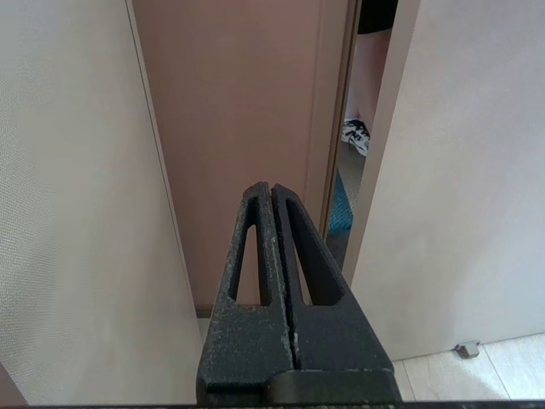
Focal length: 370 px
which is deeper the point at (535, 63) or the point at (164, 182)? The point at (164, 182).
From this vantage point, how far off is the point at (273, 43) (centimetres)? 51.2 cm.
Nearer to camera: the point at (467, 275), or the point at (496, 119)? The point at (496, 119).
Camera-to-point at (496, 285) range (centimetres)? 78.9 cm.
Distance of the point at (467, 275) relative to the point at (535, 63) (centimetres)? 41.2 cm.
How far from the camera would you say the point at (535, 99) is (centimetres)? 52.2 cm.
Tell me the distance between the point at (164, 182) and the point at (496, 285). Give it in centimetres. 68.7 cm.
